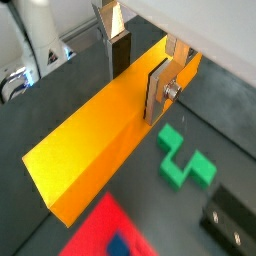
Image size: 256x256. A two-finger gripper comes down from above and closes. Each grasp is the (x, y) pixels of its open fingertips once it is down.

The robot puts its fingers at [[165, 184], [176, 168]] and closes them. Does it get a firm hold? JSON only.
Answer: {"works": true}

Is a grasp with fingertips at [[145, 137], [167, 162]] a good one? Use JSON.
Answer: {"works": false, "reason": "finger_hits_object"}

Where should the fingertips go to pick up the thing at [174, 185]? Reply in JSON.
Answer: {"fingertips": [[179, 165], [198, 189]]}

